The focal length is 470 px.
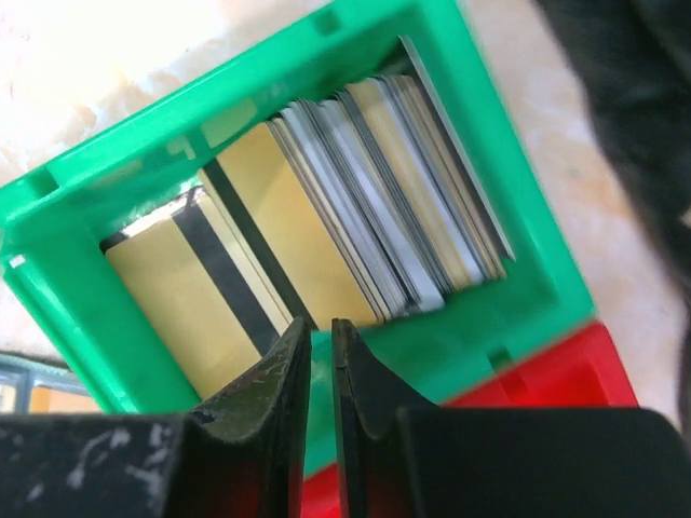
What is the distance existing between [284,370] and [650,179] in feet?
0.61

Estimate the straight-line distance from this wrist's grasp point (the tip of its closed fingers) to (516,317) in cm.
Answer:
6.3

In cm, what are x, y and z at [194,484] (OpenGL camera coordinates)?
(-1.1, -1.7, -3.4)

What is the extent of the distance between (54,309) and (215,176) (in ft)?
0.26

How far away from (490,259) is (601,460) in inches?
5.96

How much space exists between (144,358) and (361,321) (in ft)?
0.30

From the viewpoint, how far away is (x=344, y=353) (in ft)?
0.36

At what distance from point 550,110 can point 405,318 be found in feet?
0.39

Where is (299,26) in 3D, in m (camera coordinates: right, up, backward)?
(-0.012, 0.062, -0.124)

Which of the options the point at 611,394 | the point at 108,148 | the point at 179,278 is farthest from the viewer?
the point at 179,278

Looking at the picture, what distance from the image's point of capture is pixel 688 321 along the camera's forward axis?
0.24m

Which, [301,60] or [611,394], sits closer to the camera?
[301,60]

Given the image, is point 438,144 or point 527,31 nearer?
point 438,144

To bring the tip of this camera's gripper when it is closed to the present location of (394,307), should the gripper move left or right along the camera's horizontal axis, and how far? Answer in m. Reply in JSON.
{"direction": "right", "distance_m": 0.026}

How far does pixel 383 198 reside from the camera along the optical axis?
0.17 meters

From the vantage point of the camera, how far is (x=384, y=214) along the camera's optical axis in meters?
0.17

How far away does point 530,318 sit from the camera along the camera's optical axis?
0.15 meters

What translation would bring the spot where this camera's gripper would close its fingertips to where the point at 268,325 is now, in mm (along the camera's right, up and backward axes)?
(-28, -9, -66)

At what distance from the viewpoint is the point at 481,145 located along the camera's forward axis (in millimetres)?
138

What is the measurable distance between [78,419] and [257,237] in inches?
6.63

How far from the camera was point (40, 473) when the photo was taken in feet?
0.10

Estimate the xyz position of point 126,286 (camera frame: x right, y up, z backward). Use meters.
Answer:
(-0.097, -0.012, -0.205)

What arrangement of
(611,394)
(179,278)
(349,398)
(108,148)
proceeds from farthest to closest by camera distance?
(179,278) > (611,394) > (108,148) > (349,398)

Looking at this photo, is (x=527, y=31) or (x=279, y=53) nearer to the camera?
(x=279, y=53)

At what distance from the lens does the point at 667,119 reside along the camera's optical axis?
0.615 ft

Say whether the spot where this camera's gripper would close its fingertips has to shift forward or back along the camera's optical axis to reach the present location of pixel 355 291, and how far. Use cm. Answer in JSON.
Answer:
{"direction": "forward", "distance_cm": 3.0}

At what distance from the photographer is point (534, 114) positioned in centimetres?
21.5
